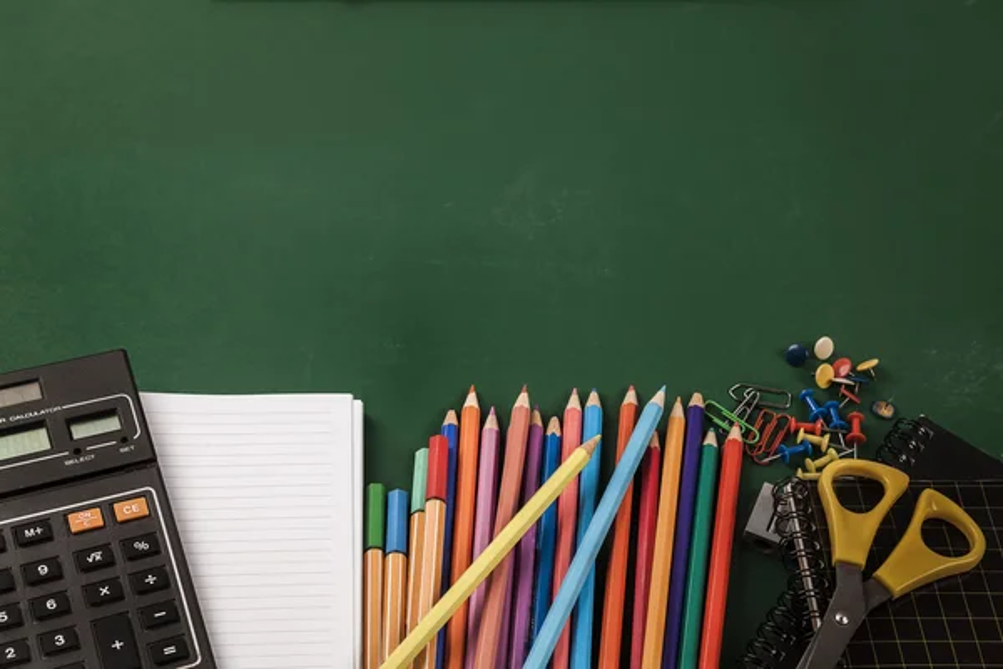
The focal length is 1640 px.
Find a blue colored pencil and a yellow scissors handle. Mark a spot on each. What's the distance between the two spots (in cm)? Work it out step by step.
Blue colored pencil: at (545, 532), depth ≈ 74.5 cm
Yellow scissors handle: at (920, 556), depth ≈ 72.5 cm
Offset in the image plane ≈ 16.5 cm
Depth offset = 74.5 − 72.5 = 2.0 cm
Straight-line distance = √(offset in the image plane² + depth offset²) = √(16.5² + 2.0²) = 16.6 cm
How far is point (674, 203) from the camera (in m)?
0.844
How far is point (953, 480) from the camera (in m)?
0.756
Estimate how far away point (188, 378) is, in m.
0.784
